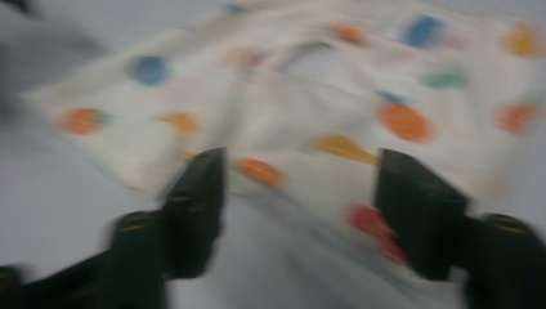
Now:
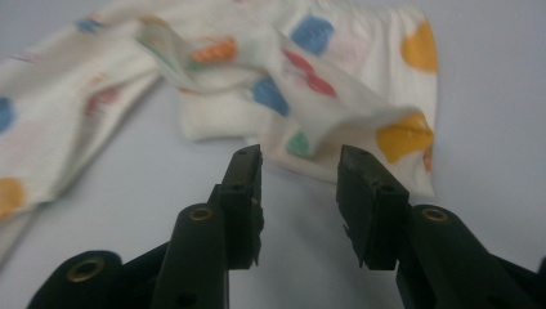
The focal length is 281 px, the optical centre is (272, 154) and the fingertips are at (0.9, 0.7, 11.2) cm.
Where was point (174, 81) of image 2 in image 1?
[320, 54]
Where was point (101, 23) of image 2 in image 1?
[243, 10]
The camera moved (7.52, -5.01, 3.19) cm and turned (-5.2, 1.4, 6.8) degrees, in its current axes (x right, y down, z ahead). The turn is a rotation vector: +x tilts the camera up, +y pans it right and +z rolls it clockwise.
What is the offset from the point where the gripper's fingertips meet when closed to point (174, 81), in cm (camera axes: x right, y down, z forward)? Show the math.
In image 1: (320, 54)
Lens distortion: small
With the camera's turn undone = (320, 54) rotated by (5.2, -1.4, -6.8) degrees = (301, 20)
Shift in x = 301 - 174 = 127 px
Pixels from centre = 301 - 272 = 29 px
Depth = (focal length * move right - pixels from centre * move ahead) / shift = (281 * 7.52 - 29 * 3.19) / 127 = (2113.12 - 92.51) / 127 = 2020.61 / 127 = 15.9 cm
Right of the camera = (x - centre x) * depth / focal length = (174 - 272) * 15.9 / 281 = -5.5 cm
Down from the camera = (y - centre y) * depth / focal length = (81 - 154) * 15.9 / 281 = -4.1 cm
From the fingertips = (right, down, depth) - fingertips = (-5.5, -4.1, 15.9) - (0.9, 0.7, 11.2) = (-6.4, -4.8, 4.7) cm
If I closed now, would that point be between the fingertips? no
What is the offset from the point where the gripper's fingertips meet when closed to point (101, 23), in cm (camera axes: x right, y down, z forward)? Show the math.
In image 1: (243, 10)
Lens distortion: small
With the camera's turn undone = (243, 10) rotated by (5.2, -1.4, -6.8) degrees = (215, -19)
Shift in x = 215 - 101 = 114 px
Pixels from centre = 215 - 272 = -57 px
Depth = (focal length * move right - pixels from centre * move ahead) / shift = (281 * 7.52 - (-57) * 3.19) / 114 = (2113.12 - (-181.83)) / 114 = 2294.95 / 114 = 20.1 cm
Right of the camera ≈ -12.4 cm
Down from the camera ≈ -9.4 cm
From the fingertips = (right, down, depth) - fingertips = (-12.4, -9.4, 20.1) - (0.9, 0.7, 11.2) = (-13.3, -10.1, 8.9) cm
If I closed now, would that point be between the fingertips? no
